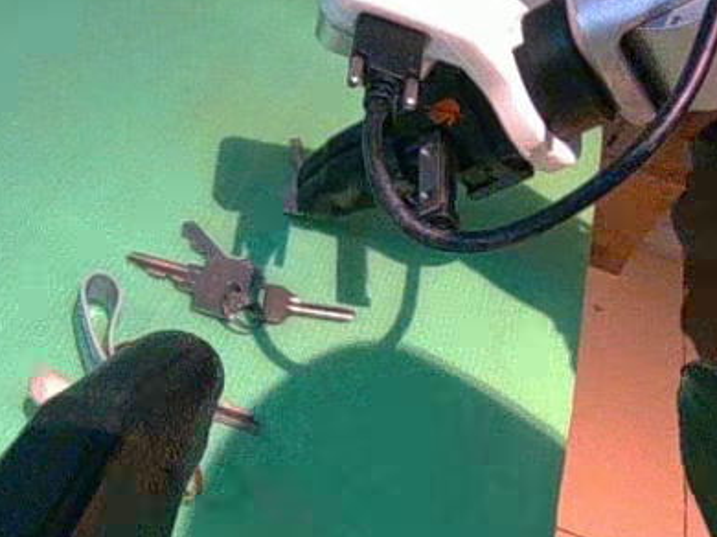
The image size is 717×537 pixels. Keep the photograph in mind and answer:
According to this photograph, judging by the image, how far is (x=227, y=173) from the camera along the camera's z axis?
0.33 meters

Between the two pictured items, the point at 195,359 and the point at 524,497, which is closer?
the point at 195,359

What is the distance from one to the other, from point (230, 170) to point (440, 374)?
129 mm

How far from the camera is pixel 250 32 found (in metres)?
0.40

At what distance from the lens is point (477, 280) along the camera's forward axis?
33.0cm

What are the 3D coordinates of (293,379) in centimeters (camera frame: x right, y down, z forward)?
(-2.3, 4.1, 27.3)

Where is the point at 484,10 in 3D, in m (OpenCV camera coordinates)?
(0.038, -0.078, 0.231)

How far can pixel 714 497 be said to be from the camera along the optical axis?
0.291ft

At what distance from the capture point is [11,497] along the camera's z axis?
64mm

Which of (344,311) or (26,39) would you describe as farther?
(26,39)

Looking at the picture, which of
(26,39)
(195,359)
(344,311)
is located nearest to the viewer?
(195,359)

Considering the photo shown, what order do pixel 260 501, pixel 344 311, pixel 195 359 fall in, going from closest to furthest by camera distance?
pixel 195 359 < pixel 260 501 < pixel 344 311

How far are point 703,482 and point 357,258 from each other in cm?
23.3

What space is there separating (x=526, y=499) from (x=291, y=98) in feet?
0.73

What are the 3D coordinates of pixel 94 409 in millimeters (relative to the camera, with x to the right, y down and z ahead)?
(-27, 15, 76)

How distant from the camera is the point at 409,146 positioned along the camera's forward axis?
0.26m

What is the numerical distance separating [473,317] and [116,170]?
0.529 feet

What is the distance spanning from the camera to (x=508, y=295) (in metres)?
0.33

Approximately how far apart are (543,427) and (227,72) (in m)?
0.23

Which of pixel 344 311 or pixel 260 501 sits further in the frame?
pixel 344 311

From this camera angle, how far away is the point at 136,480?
7.5cm

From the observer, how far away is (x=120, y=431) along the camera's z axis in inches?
2.88

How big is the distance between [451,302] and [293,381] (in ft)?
0.27
